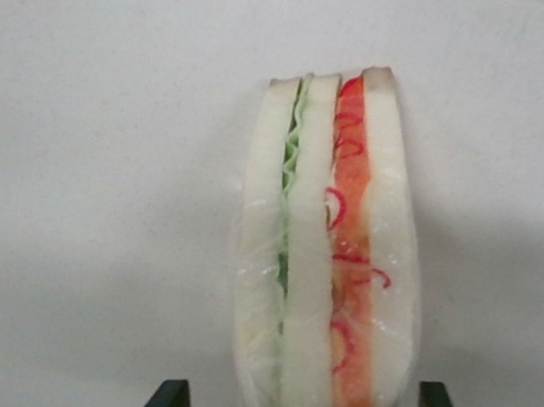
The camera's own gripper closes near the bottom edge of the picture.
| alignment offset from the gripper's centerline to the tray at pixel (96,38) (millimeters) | 83 left; 117 up |
